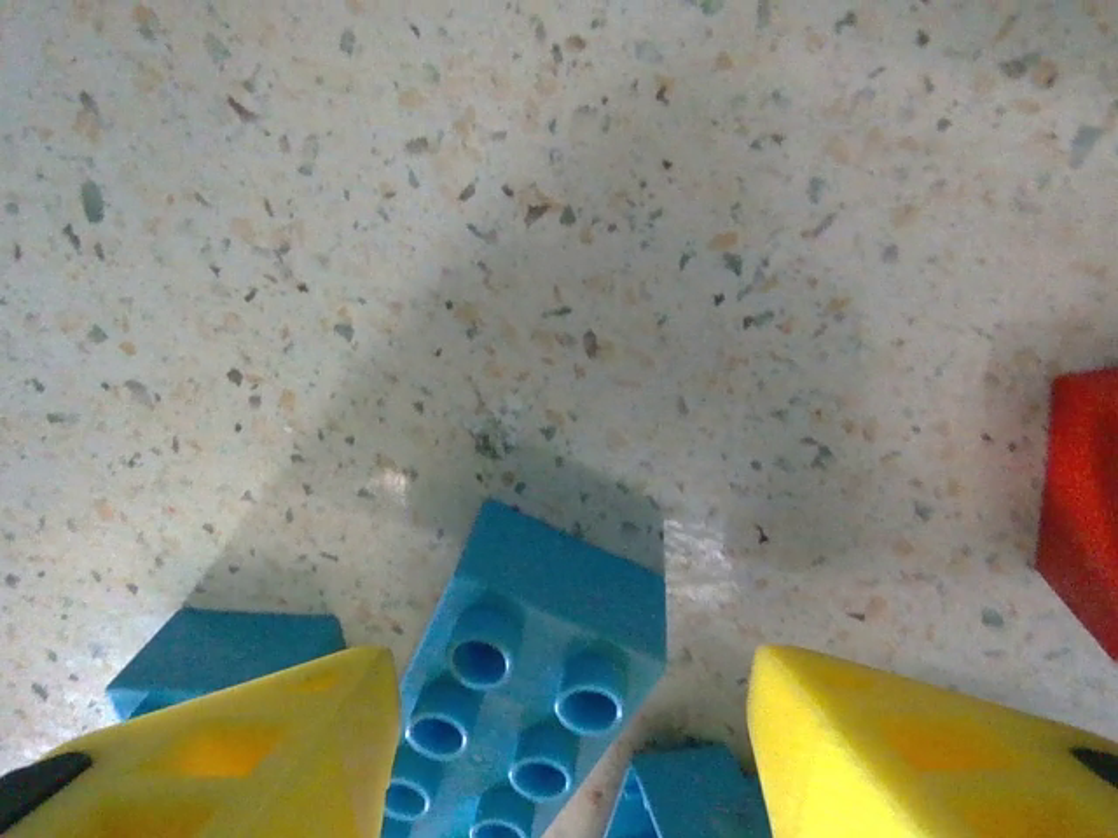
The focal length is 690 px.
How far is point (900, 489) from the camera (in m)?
0.097
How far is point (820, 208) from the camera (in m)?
0.083
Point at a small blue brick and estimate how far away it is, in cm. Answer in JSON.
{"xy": [692, 793], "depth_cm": 11.3}
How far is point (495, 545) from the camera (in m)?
0.098
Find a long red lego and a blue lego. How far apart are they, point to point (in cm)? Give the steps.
Long red lego: at (1076, 549), depth ~ 8.8 cm
Blue lego: at (537, 659), depth ~ 9.4 cm
Offset across the image ~ 7.2 cm
Depth offset = 9.4 - 8.8 = 0.6 cm
Straight-line distance = sqrt(offset across the image**2 + depth offset**2) = sqrt(7.2**2 + 0.6**2) = 7.2 cm
